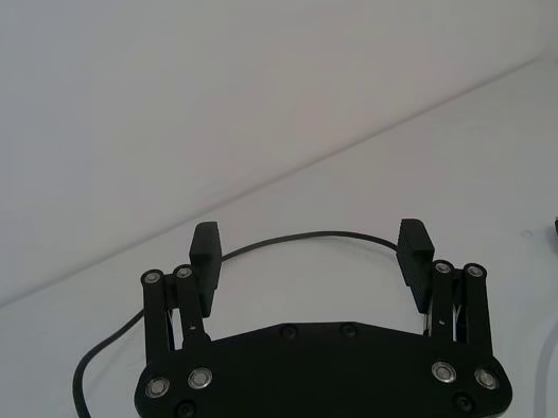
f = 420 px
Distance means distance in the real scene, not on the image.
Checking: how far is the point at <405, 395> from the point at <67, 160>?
14.7 in
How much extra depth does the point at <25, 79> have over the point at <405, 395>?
9.7 in
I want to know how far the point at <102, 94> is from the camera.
14.8 in
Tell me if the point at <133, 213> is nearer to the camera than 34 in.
yes
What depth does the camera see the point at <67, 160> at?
15.2 in
